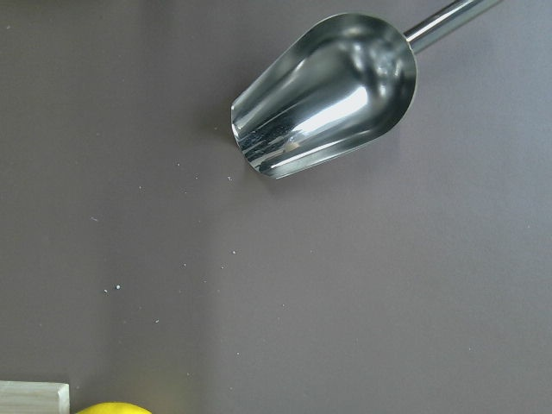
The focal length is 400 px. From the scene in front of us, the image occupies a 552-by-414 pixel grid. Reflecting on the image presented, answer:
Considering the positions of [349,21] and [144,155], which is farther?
[144,155]

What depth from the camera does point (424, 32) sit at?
293mm

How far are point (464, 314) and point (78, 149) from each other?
0.354m

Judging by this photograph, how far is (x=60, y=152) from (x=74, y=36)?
0.315 feet

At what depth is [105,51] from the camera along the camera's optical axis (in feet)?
1.079

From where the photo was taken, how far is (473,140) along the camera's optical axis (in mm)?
335

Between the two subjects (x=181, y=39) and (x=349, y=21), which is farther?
(x=181, y=39)

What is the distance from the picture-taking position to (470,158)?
1.100 feet

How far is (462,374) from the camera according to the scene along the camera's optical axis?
1.124 feet

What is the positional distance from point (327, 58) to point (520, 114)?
172 millimetres

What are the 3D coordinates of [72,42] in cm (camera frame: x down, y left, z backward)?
(-13.5, 16.9, -32.8)

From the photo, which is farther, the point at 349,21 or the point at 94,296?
the point at 94,296

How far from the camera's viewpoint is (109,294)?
1.105 ft

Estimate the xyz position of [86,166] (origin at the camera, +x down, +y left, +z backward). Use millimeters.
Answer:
(-33, 159, -332)

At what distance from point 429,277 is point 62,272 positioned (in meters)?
0.311

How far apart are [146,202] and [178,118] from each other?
0.246 ft

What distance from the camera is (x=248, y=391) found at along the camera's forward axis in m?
0.341

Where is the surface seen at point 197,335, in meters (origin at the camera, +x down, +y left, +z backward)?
(0.110, 0.068, -0.339)

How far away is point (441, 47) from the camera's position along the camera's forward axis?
33.2 centimetres

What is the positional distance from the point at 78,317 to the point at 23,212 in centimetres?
10.0

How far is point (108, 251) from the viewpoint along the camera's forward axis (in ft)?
1.100
